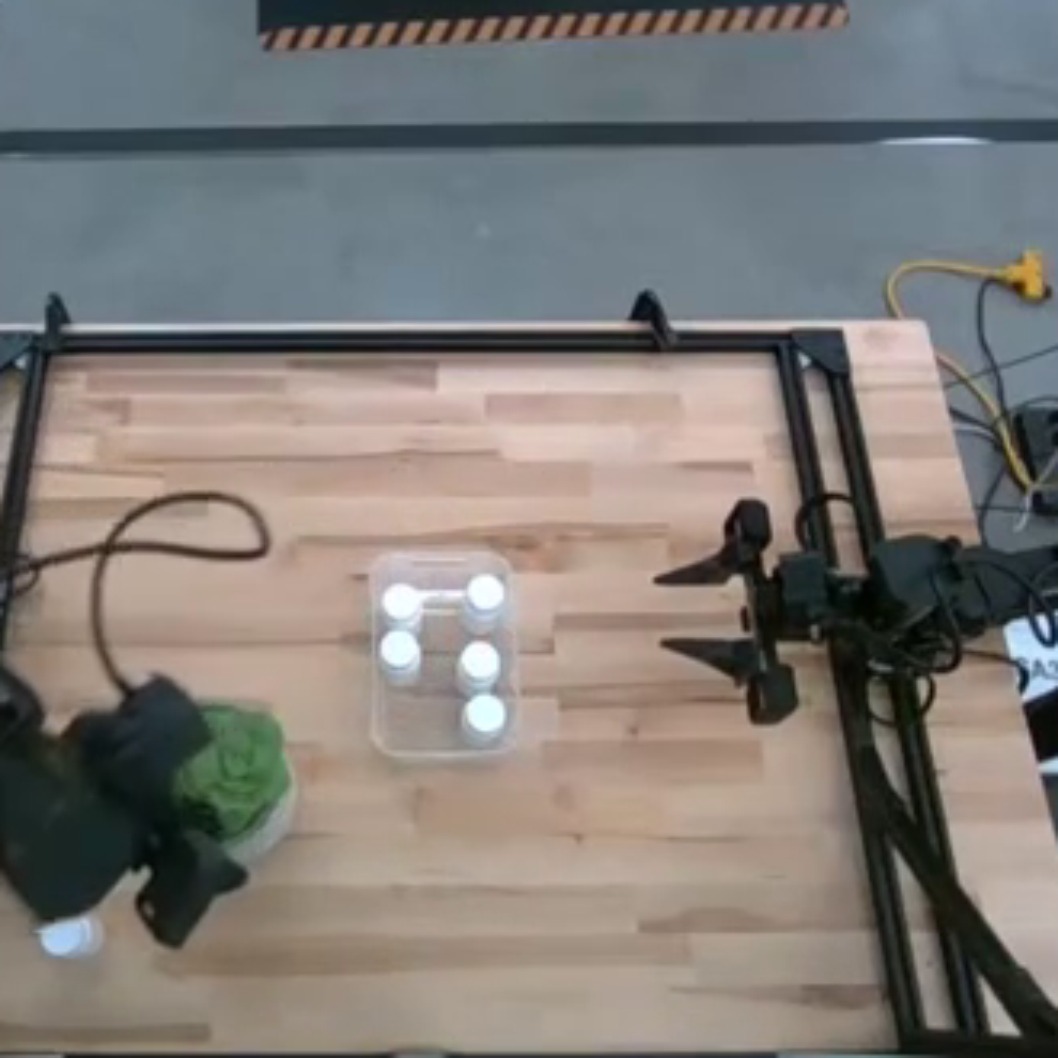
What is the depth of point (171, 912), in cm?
53.6
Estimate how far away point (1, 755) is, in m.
0.502
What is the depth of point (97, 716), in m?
0.677
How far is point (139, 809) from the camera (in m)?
0.586
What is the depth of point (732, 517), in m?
0.908
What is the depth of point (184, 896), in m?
0.538
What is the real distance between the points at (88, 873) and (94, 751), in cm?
10.1
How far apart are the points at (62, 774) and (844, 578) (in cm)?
65.8
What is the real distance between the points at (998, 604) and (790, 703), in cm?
20.3
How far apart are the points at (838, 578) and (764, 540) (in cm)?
6.7
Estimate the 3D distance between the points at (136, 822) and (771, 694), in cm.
50.3
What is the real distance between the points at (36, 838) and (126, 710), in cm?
14.7
